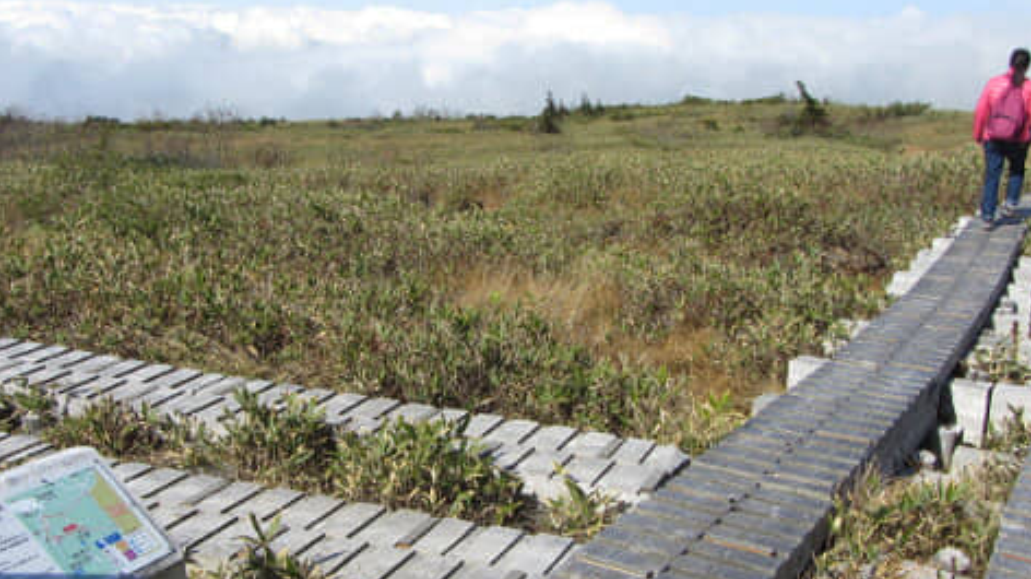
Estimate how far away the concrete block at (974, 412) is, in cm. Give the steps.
Opposite edges: (973, 379), (965, 443)
Physical span ≈ 33.0 cm
Span in the image = sqrt((973 - 965)^2 + (443 - 379)^2) = 64 px
Focal length ≈ 1010 px
Distance = focal length * physical span / span in the image = 1010 * 33.0 / 64 = 520.8 cm
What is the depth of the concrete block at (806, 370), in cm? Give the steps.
Opposite edges: (785, 388), (828, 358)
Physical span ≈ 28.8 cm
Span in the image = sqrt((828 - 785)^2 + (388 - 358)^2) = 52 px
Distance = focal length * physical span / span in the image = 1010 * 28.8 / 52 = 559.4 cm
